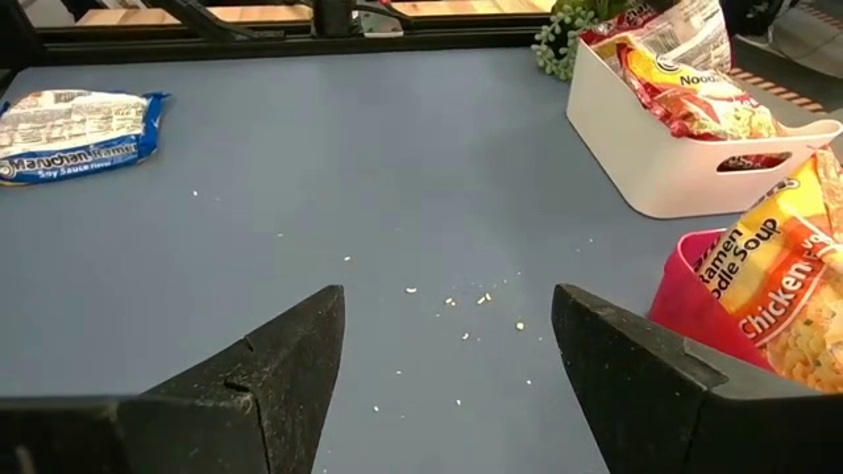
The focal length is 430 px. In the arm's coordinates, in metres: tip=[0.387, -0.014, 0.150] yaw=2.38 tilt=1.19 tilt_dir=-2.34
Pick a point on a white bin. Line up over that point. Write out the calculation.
White bin: pixel (660, 166)
Going straight down, the gripper lands: below the image
Gap right in the image ~ 0.172 m
Gap up in the image ~ 0.205 m
Image right, in the arm's axes = (cos(yaw), sin(yaw)) = (cos(2.38), sin(2.38)) = (-0.724, 0.690)
Image up, in the arm's axes = (-sin(yaw), cos(yaw)) = (-0.690, -0.724)
Move = gap right * image right + gap up * image up = 0.172 * (-0.724, 0.690) + 0.205 * (-0.690, -0.724) = (-0.266, -0.030) m
Target = tip + move = (0.387, -0.014) + (-0.266, -0.030) = (0.121, -0.044) m
Distance to move = sqrt((-0.266)**2 + (-0.030)**2) = 0.268 m
Lined up before the move (within 0.02 m)? 0.268 >= 0.02, so no
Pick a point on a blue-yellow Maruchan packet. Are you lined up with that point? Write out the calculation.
Blue-yellow Maruchan packet: pixel (74, 132)
Going straight down, the gripper lands: below the image
Gap right in the image ~ -0.305 m
Gap up in the image ~ 0.258 m
Image right, in the arm's axes = (cos(yaw), sin(yaw)) = (cos(2.38), sin(2.38)) = (-0.724, 0.690)
Image up, in the arm's axes = (-sin(yaw), cos(yaw)) = (-0.690, -0.724)
Move = gap right * image right + gap up * image up = -0.305 * (-0.724, 0.690) + 0.258 * (-0.690, -0.724) = (0.043, -0.397) m
Target = tip + move = (0.387, -0.014) + (0.043, -0.397) = (0.430, -0.411) m
Distance to move = sqrt(0.043**2 + (-0.397)**2) = 0.399 m
Lined up (within 0.02 m)? 0.399 >= 0.02, so no
